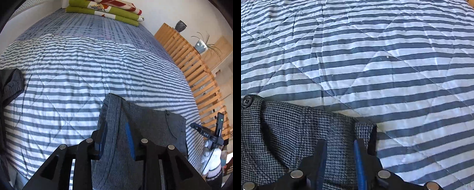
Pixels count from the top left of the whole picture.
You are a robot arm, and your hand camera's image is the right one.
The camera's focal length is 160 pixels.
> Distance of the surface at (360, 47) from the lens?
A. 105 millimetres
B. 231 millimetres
B.
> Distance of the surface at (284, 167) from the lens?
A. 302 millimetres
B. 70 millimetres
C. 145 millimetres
C.
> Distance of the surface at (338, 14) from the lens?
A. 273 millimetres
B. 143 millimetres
A.
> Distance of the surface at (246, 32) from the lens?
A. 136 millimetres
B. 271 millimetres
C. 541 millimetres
B.
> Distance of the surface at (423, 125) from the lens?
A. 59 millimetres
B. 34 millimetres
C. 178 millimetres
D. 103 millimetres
C.
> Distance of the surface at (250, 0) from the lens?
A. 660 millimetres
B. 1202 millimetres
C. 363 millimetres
C.
